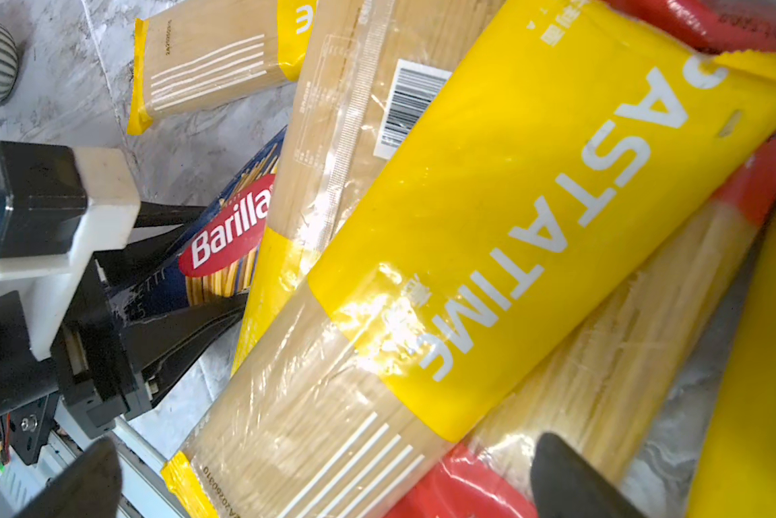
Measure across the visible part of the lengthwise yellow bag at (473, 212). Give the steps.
Physical size: about 26.3 cm
Opposite edges: (176, 494), (662, 34)
Apparent size = sqrt((662 - 176)^2 + (494 - 34)^2) = 669 px
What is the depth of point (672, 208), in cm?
13.0
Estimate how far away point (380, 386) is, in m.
0.17
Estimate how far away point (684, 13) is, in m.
0.14
